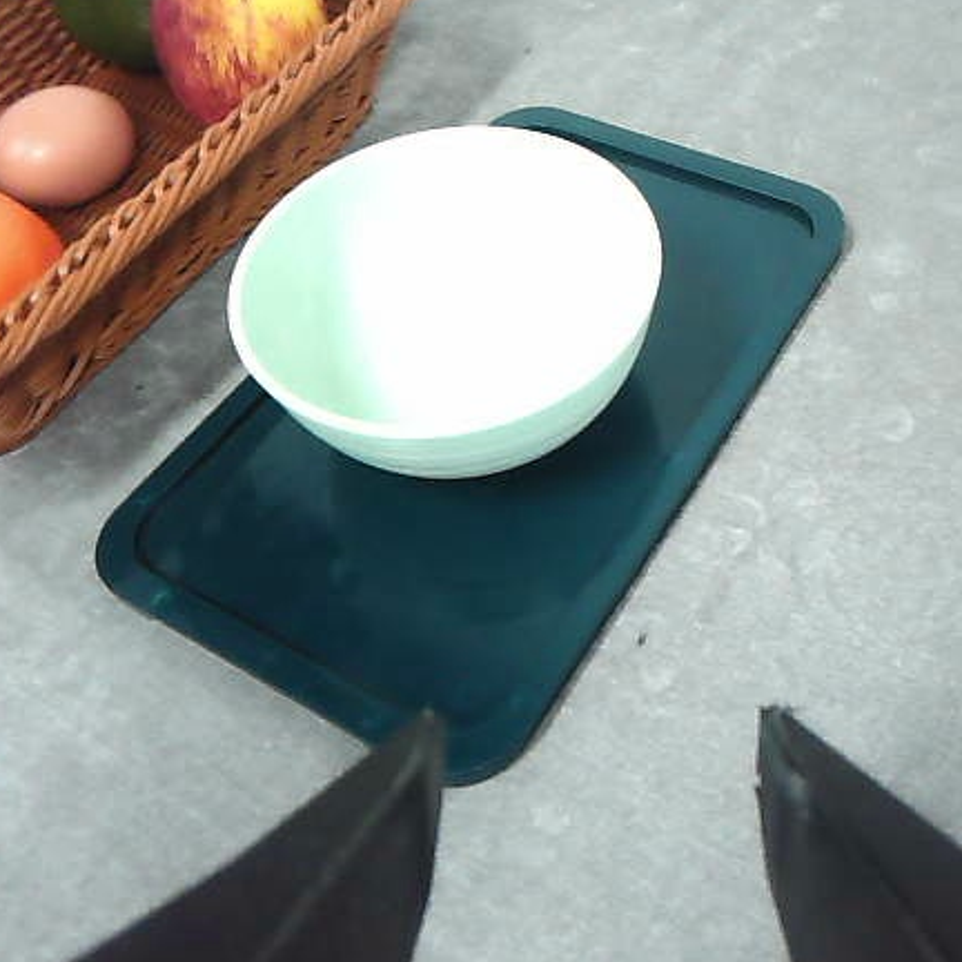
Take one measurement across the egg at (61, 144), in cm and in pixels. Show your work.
Physical span ≈ 4.9 cm
Edge pixels: (61, 85), (61, 205)
Apparent span = 205 - 85 = 120 px
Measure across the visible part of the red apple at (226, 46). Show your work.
Physical span ≈ 5.7 cm
Edge pixels: (156, 46), (303, 46)
Apparent span = 303 - 156 = 147 px
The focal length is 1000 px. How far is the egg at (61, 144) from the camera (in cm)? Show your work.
Distance from the camera = focal length * physical span / apparent span = 1000 * 4.9 / 120 = 40.8 cm
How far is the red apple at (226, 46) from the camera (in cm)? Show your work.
Distance from the camera = focal length * physical span / apparent span = 1000 * 5.7 / 147 = 38.8 cm
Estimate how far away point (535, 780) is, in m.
0.286
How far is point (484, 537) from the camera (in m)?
0.327
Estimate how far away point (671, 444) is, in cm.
34.1
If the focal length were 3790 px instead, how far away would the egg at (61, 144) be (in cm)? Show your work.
Distance from the camera = focal length * physical span / apparent span = 3790 * 4.9 / 120 = 154.8 cm
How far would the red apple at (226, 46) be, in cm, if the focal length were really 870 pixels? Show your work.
Distance from the camera = focal length * physical span / apparent span = 870 * 5.7 / 147 = 33.7 cm
